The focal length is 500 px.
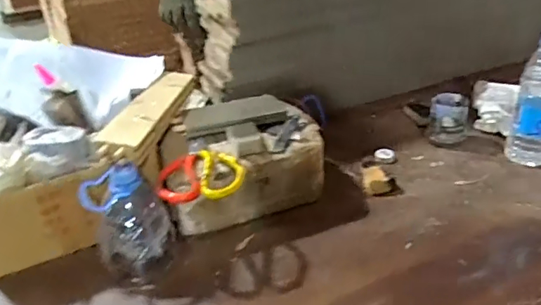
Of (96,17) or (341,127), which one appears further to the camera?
(96,17)

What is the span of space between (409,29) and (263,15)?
0.319 m

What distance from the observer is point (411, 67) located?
4.057 feet

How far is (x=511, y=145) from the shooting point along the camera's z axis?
81.5cm

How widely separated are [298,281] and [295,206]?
14.4 centimetres

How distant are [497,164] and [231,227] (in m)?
0.440

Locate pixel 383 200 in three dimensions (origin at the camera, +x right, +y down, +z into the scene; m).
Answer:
(0.164, 0.070, 0.732)

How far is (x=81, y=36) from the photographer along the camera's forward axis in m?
1.468

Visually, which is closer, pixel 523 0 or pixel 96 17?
pixel 523 0

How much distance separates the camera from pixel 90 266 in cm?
65.9

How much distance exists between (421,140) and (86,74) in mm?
556

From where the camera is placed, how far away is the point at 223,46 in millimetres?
862

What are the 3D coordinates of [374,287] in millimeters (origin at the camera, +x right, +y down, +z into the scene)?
(125, 162, 606)

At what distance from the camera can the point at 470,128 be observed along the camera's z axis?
0.869 meters

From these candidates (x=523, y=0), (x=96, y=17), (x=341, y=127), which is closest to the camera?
(x=341, y=127)

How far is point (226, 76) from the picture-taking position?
84.8 centimetres

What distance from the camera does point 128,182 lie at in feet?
1.953

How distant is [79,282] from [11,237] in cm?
10.0

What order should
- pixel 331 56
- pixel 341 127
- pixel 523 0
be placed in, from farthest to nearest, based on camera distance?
1. pixel 331 56
2. pixel 523 0
3. pixel 341 127

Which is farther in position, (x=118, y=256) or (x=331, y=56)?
(x=331, y=56)

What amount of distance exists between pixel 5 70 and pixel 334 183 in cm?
53.6

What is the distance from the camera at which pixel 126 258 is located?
2.031 ft

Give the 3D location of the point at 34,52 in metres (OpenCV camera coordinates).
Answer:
(-0.364, -0.154, 0.776)
